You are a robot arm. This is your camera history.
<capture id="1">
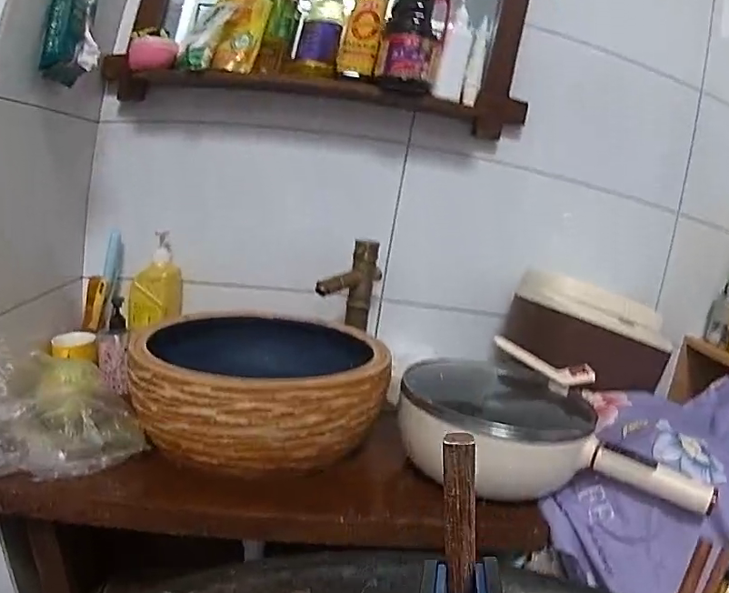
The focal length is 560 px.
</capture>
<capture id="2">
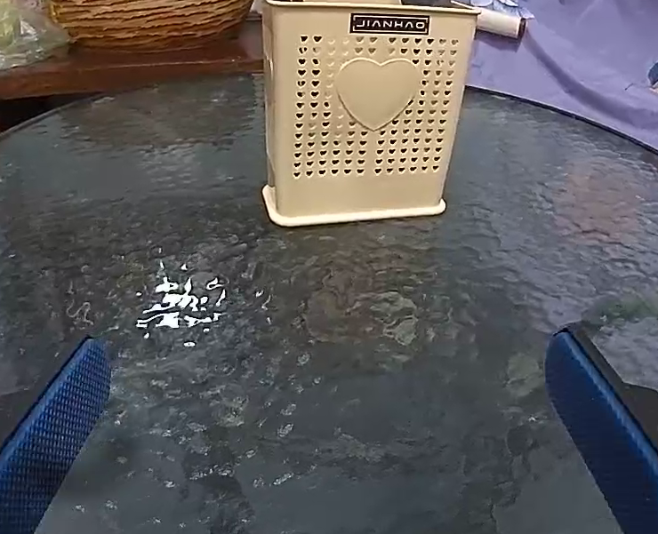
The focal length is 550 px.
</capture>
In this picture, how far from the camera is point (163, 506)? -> The depth is 7.7 in.
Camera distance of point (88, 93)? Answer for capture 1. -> Its depth is about 34.5 in.
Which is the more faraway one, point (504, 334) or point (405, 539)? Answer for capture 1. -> I'd go with point (504, 334).
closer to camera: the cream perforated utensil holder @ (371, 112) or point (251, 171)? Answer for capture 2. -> The cream perforated utensil holder @ (371, 112) is closer to the camera.
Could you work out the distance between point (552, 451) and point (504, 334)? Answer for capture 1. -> My estimate is 14.9 in.
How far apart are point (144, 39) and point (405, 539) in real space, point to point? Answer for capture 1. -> About 35.2 in, straight-line.
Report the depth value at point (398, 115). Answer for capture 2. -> 13.9 in from the camera.
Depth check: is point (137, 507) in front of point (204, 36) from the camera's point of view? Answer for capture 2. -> Yes.
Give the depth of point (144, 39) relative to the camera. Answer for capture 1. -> It's 33.3 in away.
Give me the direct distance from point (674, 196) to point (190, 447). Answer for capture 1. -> roughly 41.3 in
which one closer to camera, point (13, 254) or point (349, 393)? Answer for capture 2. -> I'd say point (349, 393).
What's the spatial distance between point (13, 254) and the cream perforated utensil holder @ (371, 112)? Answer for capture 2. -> I get 10.3 in.
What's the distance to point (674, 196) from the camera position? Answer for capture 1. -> Looks like 41.9 in.
